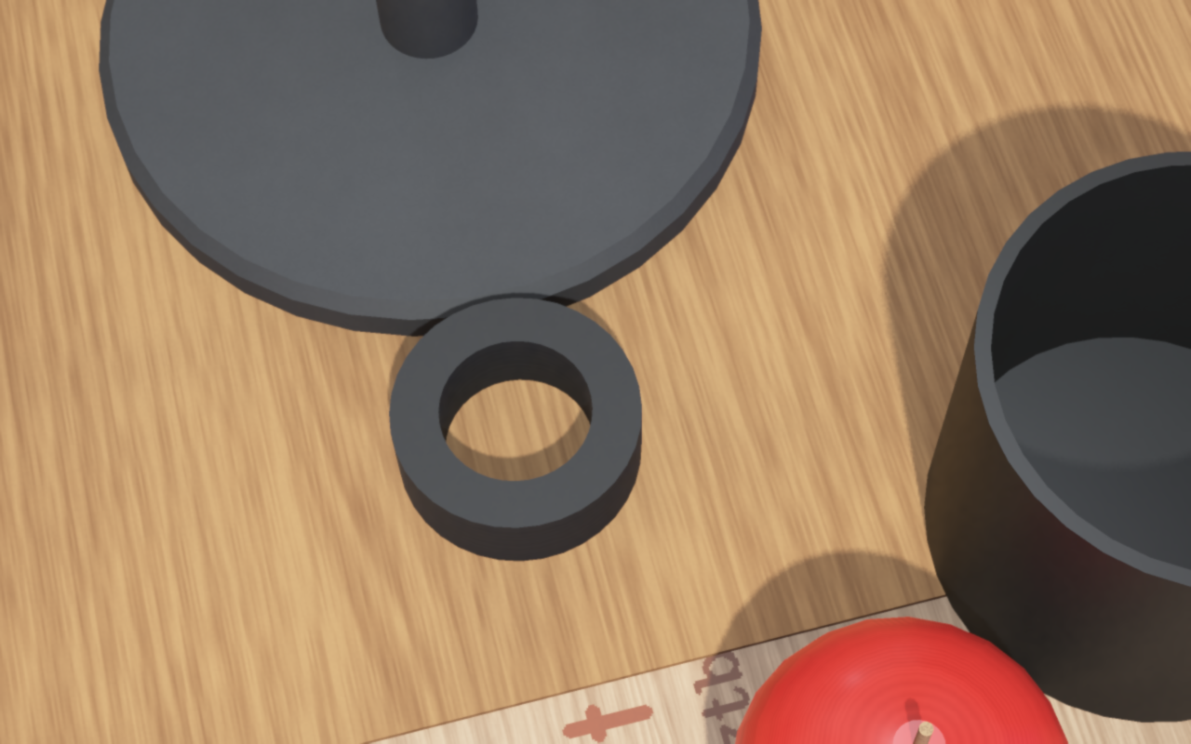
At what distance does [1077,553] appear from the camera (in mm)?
388

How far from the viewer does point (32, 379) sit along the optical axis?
483 millimetres

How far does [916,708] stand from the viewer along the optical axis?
0.388 meters

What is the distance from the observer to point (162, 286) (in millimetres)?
492

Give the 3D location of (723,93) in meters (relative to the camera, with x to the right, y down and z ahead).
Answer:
(0.029, -0.063, 0.496)

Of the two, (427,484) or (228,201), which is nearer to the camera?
(427,484)

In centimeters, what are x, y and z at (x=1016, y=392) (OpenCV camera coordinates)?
(9.0, 0.4, 47.3)

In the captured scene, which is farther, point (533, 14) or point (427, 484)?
point (533, 14)

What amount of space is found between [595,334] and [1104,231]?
10.7cm

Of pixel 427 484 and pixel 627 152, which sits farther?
pixel 627 152

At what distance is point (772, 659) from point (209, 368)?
0.138 metres

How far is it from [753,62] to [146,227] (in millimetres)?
143

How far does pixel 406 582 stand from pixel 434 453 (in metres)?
0.029

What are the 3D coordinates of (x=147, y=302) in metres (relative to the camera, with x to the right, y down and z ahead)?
(-0.100, -0.015, 0.491)

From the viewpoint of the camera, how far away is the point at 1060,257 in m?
0.433

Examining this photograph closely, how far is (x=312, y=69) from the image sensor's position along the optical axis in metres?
0.500

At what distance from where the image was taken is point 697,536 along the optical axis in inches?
18.28

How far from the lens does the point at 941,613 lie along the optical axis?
45.8cm

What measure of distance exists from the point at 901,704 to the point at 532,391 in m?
0.126

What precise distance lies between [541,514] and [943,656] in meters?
0.092

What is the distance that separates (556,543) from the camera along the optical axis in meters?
0.457
